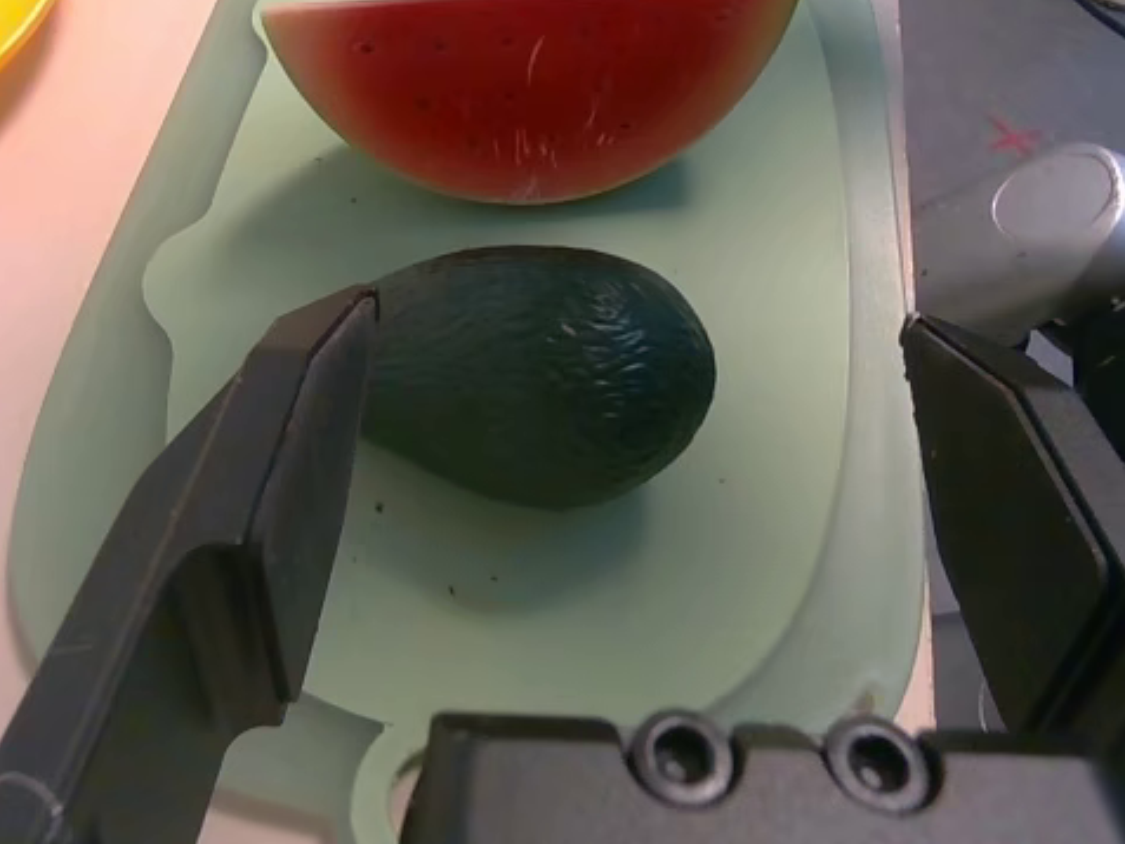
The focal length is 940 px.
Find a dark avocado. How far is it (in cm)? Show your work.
Pixel: (545, 376)
Opposite edges: (528, 506), (555, 248)
Span in pixels = √((555 - 528)² + (506 - 248)²) = 259 px
Physical span ≈ 5.4 cm
Depth = focal length · physical span / span in pixels = 940 · 5.4 / 259 = 19.6 cm
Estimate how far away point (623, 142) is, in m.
0.258
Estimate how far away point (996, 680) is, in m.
0.096
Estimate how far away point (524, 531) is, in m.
0.227
